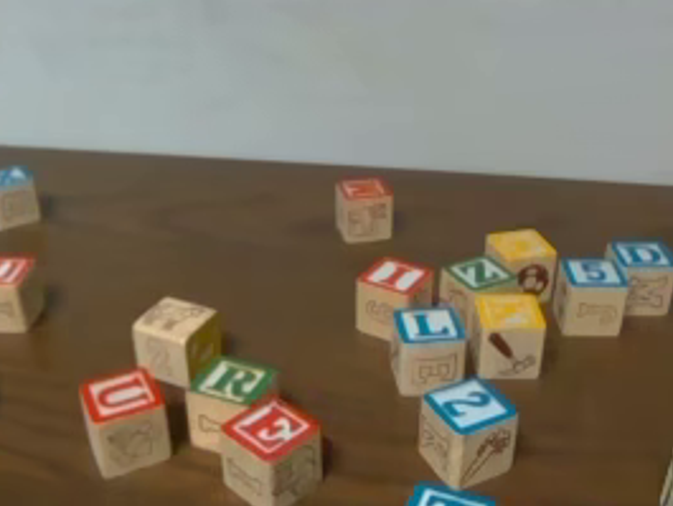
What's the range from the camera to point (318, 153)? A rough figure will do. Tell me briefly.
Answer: Relative to the camera, point (318, 153) sits at a depth of 63 centimetres.
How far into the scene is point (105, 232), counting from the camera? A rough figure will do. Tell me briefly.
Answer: From where the picture was taken, point (105, 232) is about 54 centimetres away.
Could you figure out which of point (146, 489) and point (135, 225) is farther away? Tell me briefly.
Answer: Checking point (146, 489) against point (135, 225), the farther from the camera turns out to be point (135, 225).
